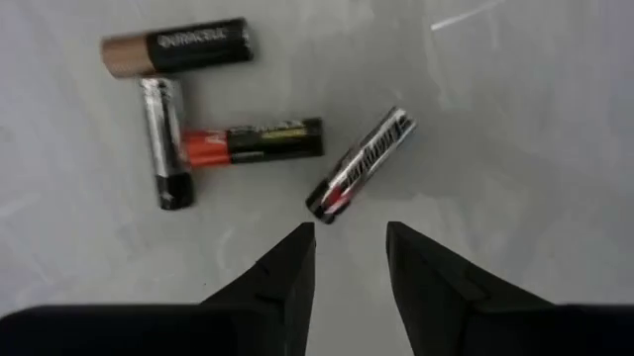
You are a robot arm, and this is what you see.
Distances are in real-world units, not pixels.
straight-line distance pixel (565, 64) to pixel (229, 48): 11.4 cm.
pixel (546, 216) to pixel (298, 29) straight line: 11.7 cm.
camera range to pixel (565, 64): 10.9 cm.
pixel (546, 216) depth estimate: 12.4 cm.
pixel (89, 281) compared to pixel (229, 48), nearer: Pixel (229, 48).
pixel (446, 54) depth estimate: 11.0 cm.
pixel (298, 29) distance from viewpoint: 11.0 cm.
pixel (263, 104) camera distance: 11.8 cm.
